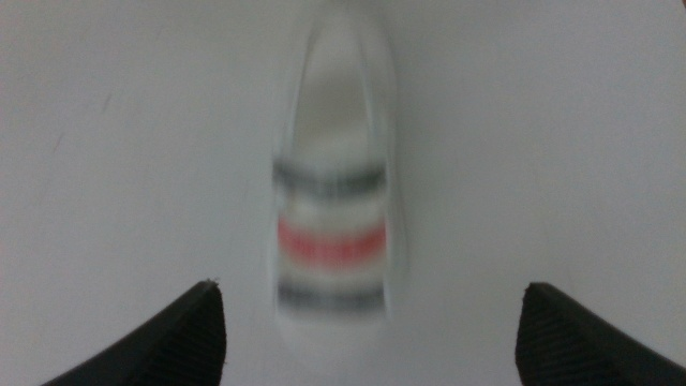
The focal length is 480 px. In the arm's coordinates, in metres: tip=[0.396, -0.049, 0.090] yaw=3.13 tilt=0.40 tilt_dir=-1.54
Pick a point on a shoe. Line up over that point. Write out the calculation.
Shoe: at (337, 266)
Going straight down, the gripper lands at: (362, 293)
Offset right in the image: about -0.008 m
Offset up in the image: about 0.010 m
Image right, in the arm's axes = (cos(yaw), sin(yaw)) = (cos(3.13), sin(3.13)) = (-1.000, 0.012)
Image up, in the arm's axes = (-sin(yaw), cos(yaw)) = (-0.012, -1.000)
Move = offset right * image right + offset up * image up = -0.008 * (-1.000, 0.012) + 0.010 * (-0.012, -1.000) = (0.008, -0.010) m
Target = tip + move = (0.396, -0.049) + (0.008, -0.010) = (0.404, -0.059) m
Length of the move = sqrt(0.008^2 + (-0.010)^2) = 0.013 m
Lined up before the move (within 0.02 m)? 0.013 < 0.02, so yes
